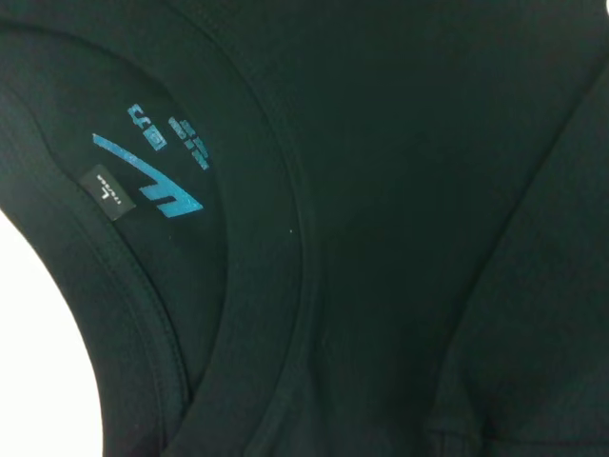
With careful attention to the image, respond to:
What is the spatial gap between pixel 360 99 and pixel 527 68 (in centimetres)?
5.6

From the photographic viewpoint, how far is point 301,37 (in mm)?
189

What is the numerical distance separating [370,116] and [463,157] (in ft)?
0.11

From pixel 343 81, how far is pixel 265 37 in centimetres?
2.9

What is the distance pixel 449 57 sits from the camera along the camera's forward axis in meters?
0.19

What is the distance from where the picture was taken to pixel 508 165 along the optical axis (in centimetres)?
19.3

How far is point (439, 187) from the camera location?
0.635ft

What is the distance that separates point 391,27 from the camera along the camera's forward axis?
189 millimetres

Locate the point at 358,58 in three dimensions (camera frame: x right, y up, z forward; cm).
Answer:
(1.6, 5.6, 19.0)

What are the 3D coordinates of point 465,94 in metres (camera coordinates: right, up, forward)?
(0.051, 0.044, 0.191)

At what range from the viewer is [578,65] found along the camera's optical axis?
7.48 inches

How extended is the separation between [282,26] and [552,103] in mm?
92

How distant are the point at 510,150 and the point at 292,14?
0.08 metres

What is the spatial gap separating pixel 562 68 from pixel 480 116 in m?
0.03

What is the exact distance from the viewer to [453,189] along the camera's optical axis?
0.635 feet

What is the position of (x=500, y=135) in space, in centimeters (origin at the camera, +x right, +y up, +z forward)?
(6.3, 3.1, 19.2)

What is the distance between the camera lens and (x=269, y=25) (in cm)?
18.9

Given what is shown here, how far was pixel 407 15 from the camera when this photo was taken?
18.9 centimetres
